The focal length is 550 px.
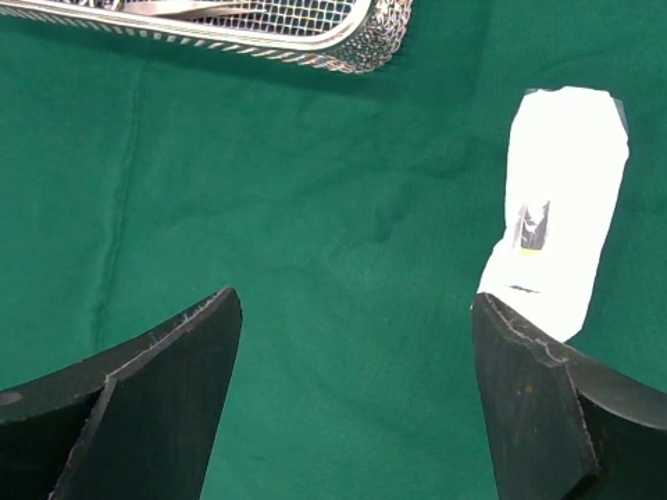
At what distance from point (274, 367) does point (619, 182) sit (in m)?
0.209

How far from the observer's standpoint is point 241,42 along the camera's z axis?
24.5 cm

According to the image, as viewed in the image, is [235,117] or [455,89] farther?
[235,117]

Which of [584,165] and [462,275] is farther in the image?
[462,275]

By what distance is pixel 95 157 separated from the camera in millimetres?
379

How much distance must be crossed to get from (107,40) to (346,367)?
0.267m

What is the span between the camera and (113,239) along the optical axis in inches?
14.74

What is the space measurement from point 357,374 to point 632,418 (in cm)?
24.2

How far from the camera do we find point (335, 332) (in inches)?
11.99

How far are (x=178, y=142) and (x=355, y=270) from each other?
143 millimetres

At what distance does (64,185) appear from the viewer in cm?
39.2

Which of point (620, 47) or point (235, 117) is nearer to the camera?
point (620, 47)

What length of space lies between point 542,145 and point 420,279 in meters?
0.090

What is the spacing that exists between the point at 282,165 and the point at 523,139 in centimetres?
13.5

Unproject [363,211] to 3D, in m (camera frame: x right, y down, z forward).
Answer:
(0.016, -0.021, 0.295)

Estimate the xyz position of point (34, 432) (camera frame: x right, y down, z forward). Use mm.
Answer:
(-34, 21, 65)

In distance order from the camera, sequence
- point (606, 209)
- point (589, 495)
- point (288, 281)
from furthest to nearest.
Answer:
1. point (288, 281)
2. point (606, 209)
3. point (589, 495)

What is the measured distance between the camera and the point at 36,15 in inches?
13.97

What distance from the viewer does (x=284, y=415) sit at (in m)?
0.321

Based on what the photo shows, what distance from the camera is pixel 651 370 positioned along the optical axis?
9.27 inches

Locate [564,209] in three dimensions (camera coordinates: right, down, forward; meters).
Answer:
(0.106, -0.019, 0.242)

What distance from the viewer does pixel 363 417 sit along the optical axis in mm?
299

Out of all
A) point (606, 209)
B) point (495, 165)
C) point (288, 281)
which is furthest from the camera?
point (288, 281)
